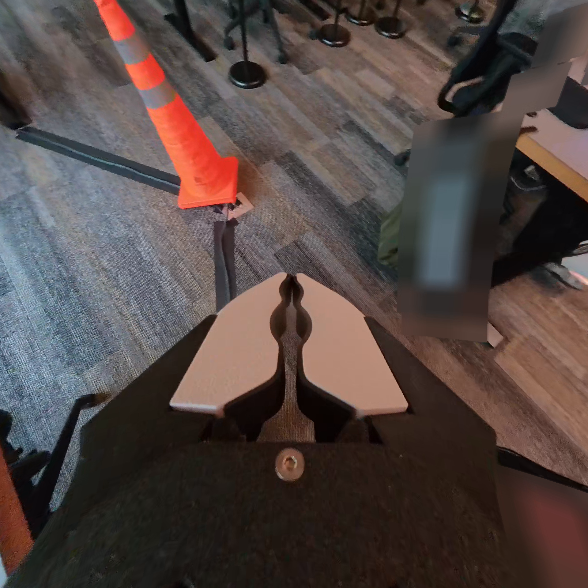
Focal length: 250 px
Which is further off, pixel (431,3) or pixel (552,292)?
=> pixel (431,3)
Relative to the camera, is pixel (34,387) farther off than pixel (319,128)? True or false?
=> false
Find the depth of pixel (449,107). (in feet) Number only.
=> 3.8
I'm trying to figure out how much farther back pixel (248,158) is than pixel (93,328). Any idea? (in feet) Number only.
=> 1.2
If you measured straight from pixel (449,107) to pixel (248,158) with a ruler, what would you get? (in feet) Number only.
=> 3.4
